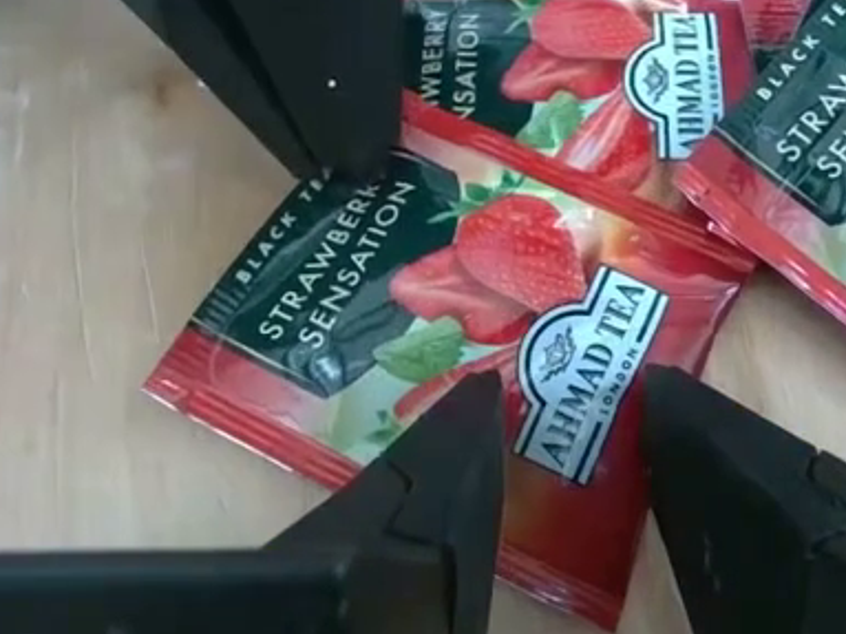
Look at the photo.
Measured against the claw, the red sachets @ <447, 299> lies left.
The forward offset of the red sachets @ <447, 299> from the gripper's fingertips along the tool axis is 1.6 cm.
